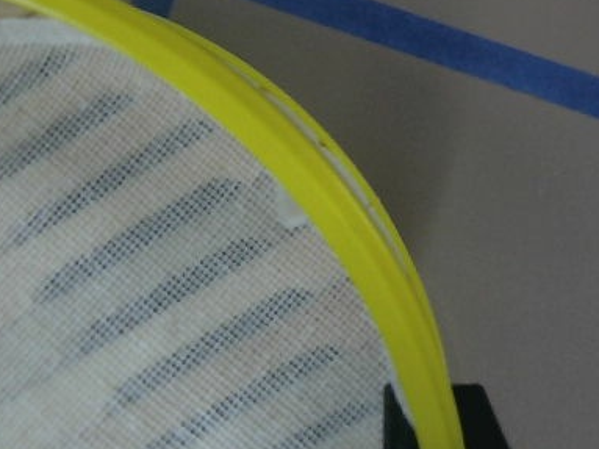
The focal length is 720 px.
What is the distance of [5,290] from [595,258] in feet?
0.462

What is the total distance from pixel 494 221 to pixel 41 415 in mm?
116

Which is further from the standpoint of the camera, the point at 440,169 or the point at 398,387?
the point at 440,169

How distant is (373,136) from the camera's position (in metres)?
0.176

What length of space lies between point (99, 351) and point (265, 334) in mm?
39

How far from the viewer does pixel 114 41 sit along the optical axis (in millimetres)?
127

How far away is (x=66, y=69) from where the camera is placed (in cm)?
16.3

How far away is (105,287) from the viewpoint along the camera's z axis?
175 mm

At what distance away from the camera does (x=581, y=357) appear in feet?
0.575

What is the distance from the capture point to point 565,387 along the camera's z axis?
17.6 cm

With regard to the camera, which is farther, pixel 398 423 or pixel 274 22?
pixel 274 22

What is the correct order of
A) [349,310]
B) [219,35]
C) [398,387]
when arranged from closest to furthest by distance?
[398,387]
[349,310]
[219,35]

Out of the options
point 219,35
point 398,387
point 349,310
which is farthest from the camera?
point 219,35

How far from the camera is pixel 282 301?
16.5cm

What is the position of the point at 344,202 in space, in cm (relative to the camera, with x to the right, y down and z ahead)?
(0.8, -0.4, 12.3)

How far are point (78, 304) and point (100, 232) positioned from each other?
0.018 meters

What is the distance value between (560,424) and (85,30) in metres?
0.140

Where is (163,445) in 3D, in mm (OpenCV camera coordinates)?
(-30, 49, 172)

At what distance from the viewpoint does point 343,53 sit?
175 mm

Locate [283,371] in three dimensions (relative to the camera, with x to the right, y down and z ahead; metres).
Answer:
(-0.003, 0.032, 0.164)

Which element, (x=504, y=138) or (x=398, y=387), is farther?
(x=504, y=138)

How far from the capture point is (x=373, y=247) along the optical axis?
0.408 ft

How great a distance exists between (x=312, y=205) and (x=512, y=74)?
0.076m
